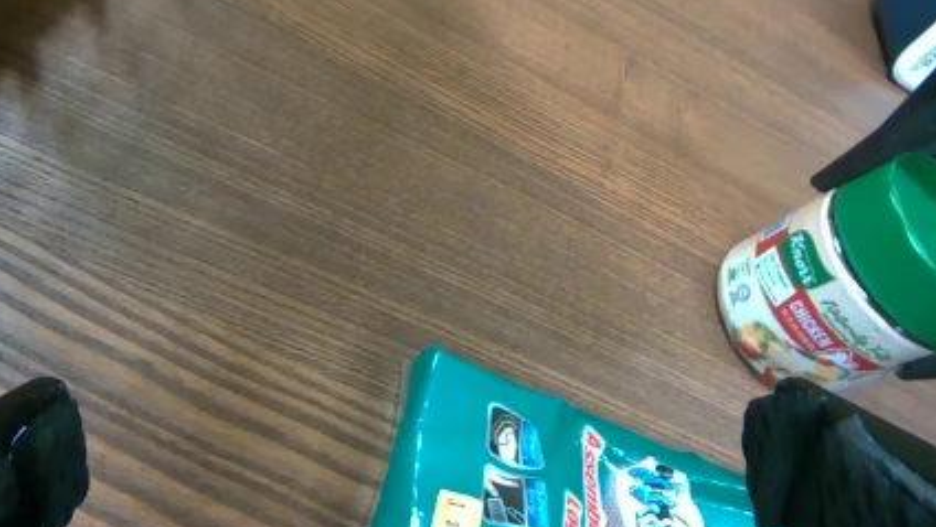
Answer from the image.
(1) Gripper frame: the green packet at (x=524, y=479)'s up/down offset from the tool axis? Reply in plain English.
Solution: Just 0.09 metres down.
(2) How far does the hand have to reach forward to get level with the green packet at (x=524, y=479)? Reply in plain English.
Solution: 0.07 metres ahead.
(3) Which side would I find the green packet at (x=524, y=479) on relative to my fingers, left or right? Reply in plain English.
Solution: I'd say right.
